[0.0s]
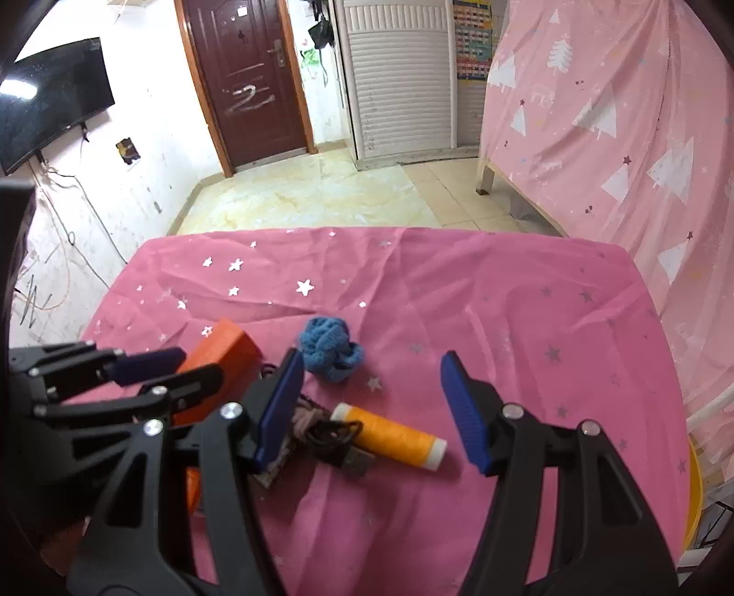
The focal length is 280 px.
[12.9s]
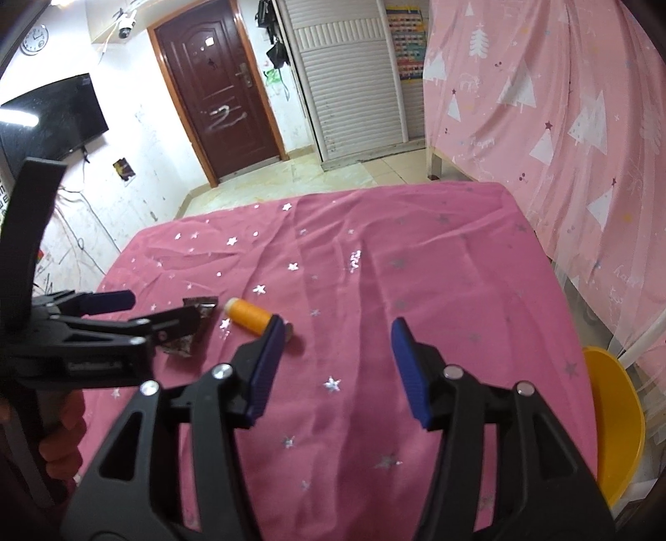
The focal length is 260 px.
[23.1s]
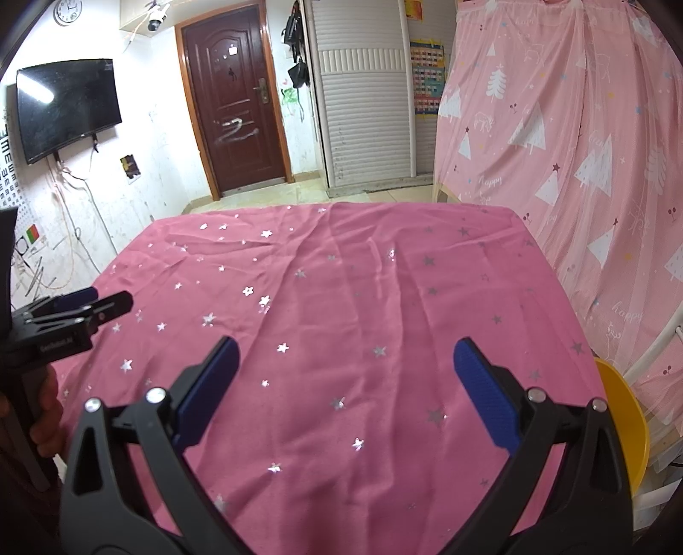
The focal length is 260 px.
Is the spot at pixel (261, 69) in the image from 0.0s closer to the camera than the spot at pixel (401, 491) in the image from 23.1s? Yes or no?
No.

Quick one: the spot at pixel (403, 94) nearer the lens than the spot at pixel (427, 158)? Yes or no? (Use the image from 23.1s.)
Yes.

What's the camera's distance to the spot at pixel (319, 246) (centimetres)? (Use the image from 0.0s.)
23.5

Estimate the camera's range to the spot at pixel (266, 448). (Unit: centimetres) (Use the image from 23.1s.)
11.3

